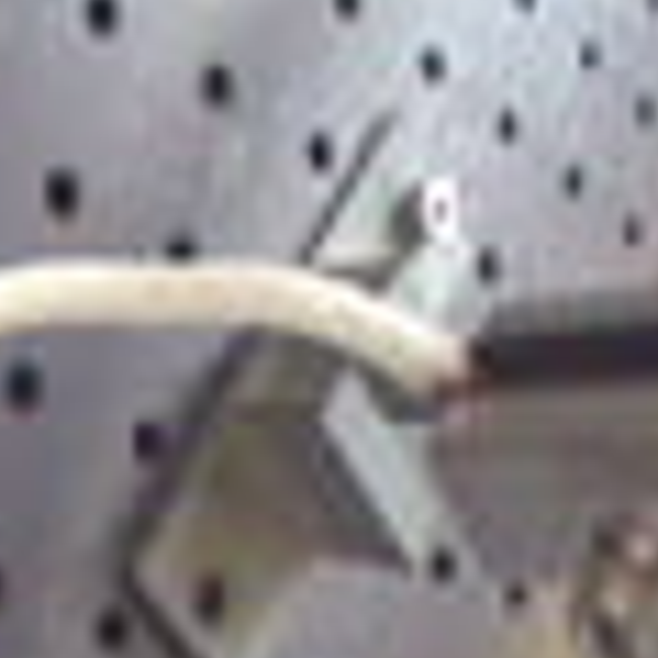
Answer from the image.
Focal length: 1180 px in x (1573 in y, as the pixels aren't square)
sensor-to-point (473,585) distance (millimetres): 247
sensor-to-point (83,217) distance (millimetres): 187
sensor-to-point (418,206) distance (millimetres): 227
sensor-to-point (630,128) distance (millimetres): 287
sensor-to-point (485,72) distance (millimetres): 251
sensor-to-point (83,105) distance (millimetres): 187
